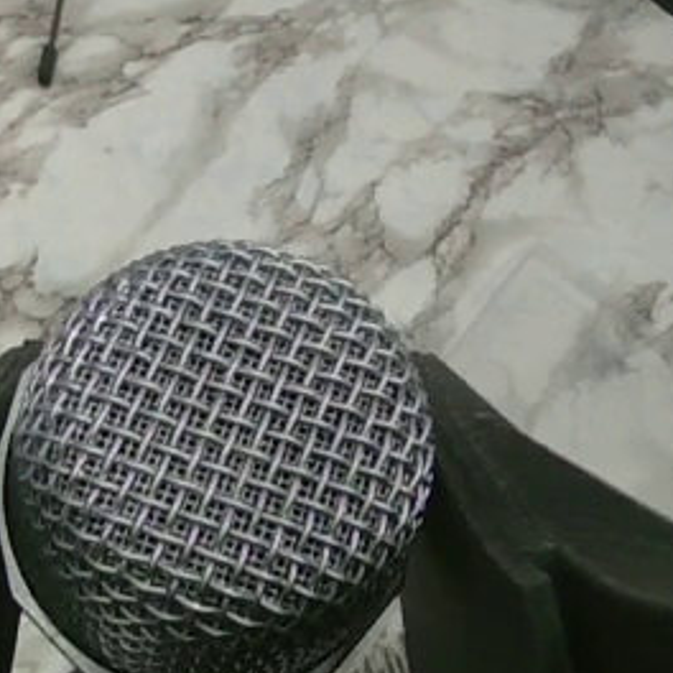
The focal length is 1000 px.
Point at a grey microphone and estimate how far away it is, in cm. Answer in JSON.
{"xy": [215, 467], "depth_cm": 11.0}
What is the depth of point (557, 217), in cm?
59.8
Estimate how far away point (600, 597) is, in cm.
6.0
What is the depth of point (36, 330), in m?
0.504
